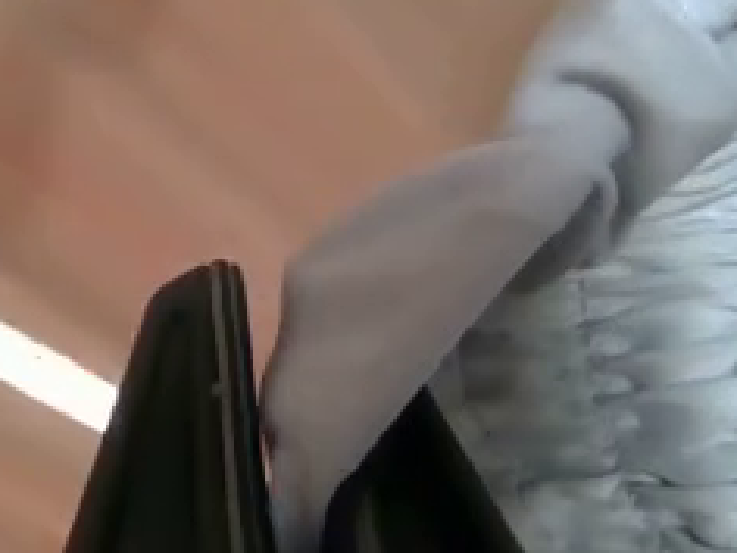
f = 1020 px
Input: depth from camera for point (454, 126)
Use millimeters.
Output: approximately 1029 mm
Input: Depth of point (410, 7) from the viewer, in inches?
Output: approximately 37.6 in
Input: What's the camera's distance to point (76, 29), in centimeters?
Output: approximately 71.7 cm
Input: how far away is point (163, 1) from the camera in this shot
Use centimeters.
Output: approximately 76.4 cm
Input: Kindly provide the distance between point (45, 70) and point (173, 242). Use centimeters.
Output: approximately 18.2 cm
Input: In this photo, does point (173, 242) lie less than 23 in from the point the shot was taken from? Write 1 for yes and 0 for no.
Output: 0
